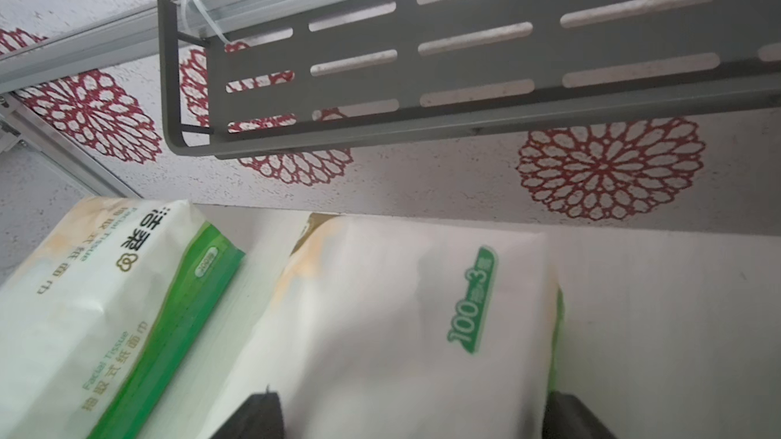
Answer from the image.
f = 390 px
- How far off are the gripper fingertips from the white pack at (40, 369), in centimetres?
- around 14.9 centimetres
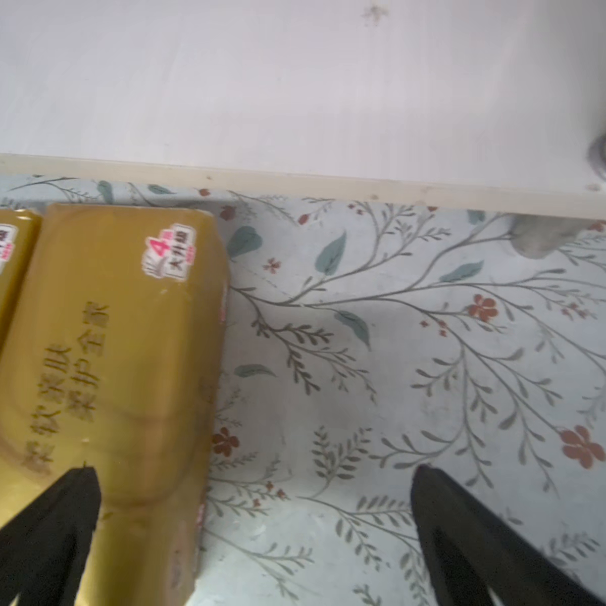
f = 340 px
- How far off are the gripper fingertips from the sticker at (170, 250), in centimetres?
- around 9.3 centimetres
